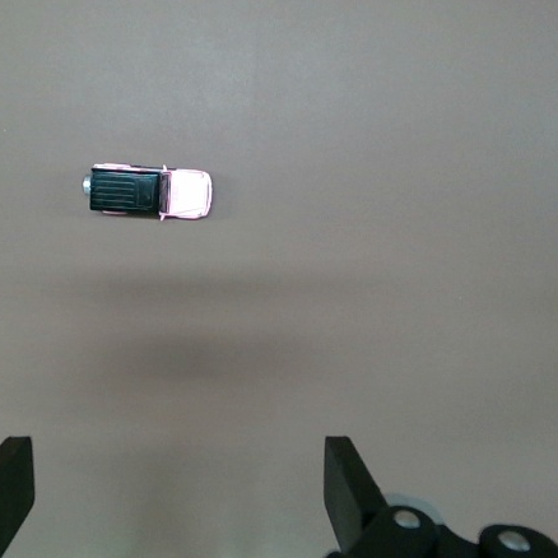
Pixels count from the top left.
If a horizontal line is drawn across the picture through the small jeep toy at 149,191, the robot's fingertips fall below it.
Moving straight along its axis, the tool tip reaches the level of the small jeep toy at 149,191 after 34.5 cm.
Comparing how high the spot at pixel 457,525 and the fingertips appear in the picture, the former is lower.
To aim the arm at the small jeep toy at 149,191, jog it 5.3 cm to the left and 9.9 cm up.
